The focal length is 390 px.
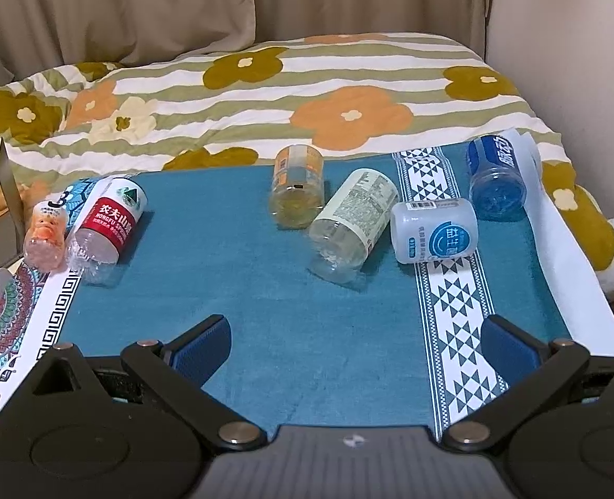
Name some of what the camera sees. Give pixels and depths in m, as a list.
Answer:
- blue cup [496, 178]: 0.369 m
- flowered quilt [293, 97]: 0.973 m
- cream-labelled cup [351, 223]: 0.346 m
- white cup [433, 230]: 0.336 m
- yellow-labelled cup [297, 192]: 0.394 m

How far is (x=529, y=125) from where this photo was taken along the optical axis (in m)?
0.73

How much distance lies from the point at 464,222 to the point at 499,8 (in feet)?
4.01

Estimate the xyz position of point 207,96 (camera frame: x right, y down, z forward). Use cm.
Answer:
(-29.9, -43.6, 105.4)

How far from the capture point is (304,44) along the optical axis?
119.6cm

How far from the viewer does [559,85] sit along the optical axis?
854 mm

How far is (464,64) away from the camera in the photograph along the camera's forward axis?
1033 millimetres

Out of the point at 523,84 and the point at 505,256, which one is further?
the point at 523,84

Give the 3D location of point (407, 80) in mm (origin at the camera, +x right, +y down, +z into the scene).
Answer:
(269, -465, 983)

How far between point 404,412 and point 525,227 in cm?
24.7

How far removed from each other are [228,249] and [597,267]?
1.832 feet

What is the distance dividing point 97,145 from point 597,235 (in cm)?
118.4

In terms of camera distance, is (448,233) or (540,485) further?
(448,233)

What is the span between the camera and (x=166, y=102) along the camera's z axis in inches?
42.35

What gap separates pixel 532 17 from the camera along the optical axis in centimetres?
88.8

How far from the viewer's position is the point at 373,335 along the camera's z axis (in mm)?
337

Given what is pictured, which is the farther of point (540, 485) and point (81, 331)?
point (81, 331)

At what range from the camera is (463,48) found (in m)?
1.15
